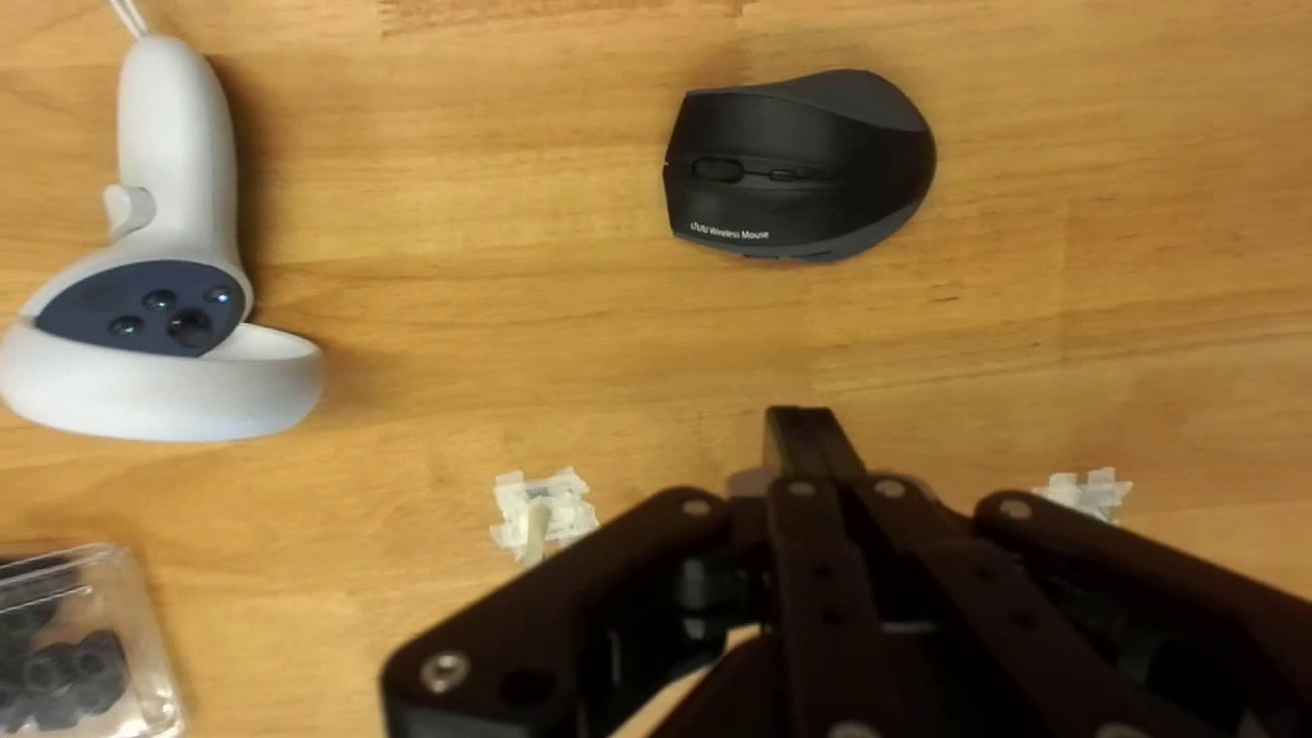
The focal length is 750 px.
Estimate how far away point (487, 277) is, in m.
0.31
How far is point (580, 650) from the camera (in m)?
0.10
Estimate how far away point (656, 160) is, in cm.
29.4
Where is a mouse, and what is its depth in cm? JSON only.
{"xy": [800, 155], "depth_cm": 26.2}
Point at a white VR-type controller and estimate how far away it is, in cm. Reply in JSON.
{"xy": [138, 360], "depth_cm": 22.2}
